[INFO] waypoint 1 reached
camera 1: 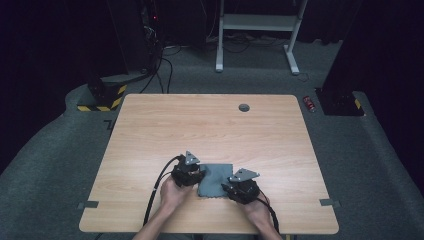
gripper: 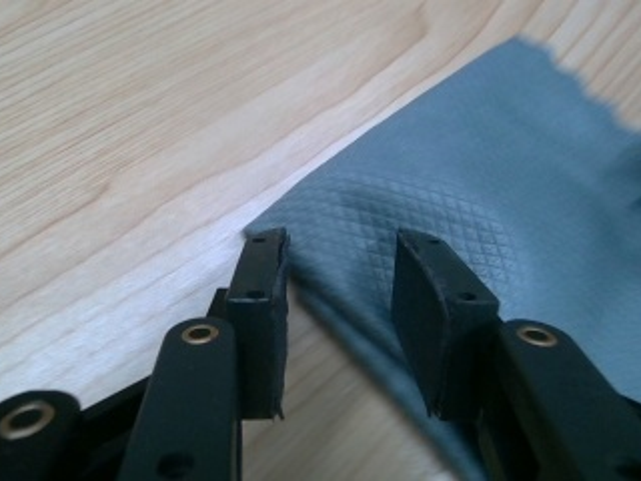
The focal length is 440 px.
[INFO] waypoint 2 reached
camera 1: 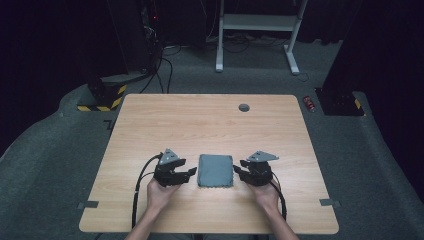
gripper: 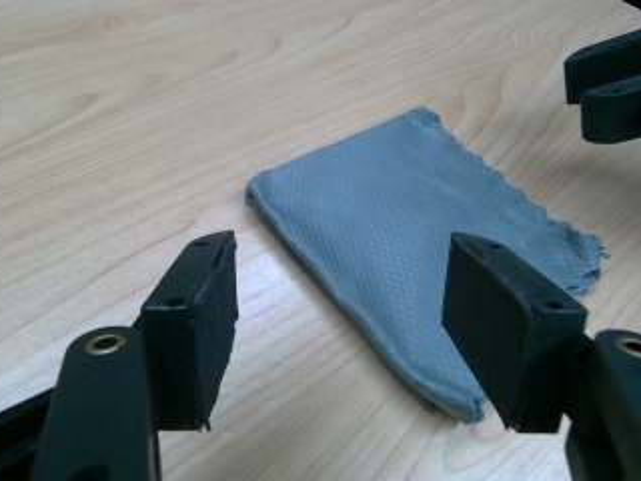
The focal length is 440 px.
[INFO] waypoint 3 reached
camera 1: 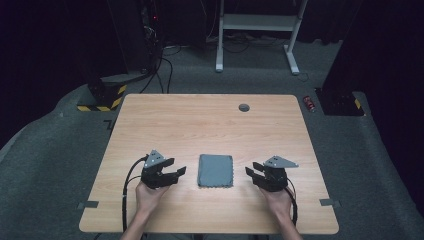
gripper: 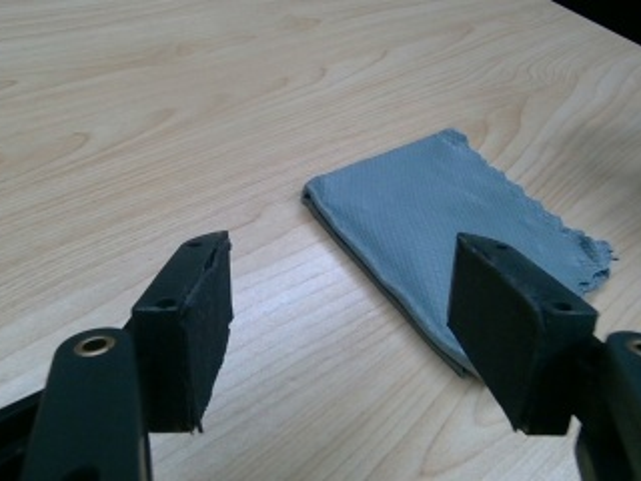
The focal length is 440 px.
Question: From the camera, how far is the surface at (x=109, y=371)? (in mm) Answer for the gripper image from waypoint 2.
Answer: Along the camera's viewing axis, the surface at (x=109, y=371) is 60 mm out.

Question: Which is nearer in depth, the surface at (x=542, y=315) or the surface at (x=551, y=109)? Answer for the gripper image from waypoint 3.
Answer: Out of the surface at (x=542, y=315) and the surface at (x=551, y=109), closest to the camera is the surface at (x=542, y=315).

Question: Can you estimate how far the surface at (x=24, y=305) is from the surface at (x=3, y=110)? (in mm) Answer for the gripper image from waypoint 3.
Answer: The segment joining the surface at (x=3, y=110) and the surface at (x=24, y=305) has a length of 128 mm.

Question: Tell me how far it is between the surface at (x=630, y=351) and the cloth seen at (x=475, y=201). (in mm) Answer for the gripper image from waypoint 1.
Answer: The distance of the surface at (x=630, y=351) from the cloth seen at (x=475, y=201) is about 47 mm.

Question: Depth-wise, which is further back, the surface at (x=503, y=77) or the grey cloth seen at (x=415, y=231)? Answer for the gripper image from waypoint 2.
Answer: Between the grey cloth seen at (x=415, y=231) and the surface at (x=503, y=77), the one that lies farther from the camera is the surface at (x=503, y=77).

